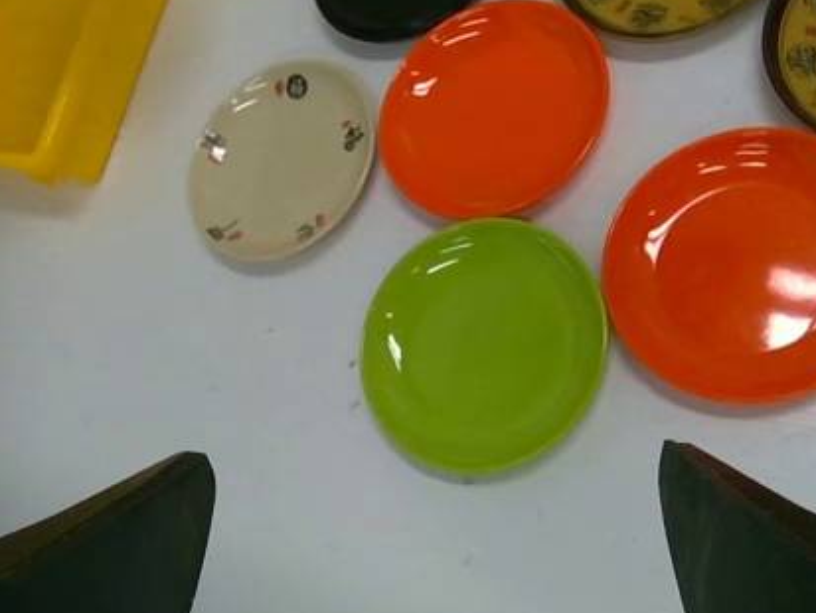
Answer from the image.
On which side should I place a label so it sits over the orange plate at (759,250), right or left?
right

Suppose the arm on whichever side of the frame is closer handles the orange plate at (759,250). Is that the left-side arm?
no

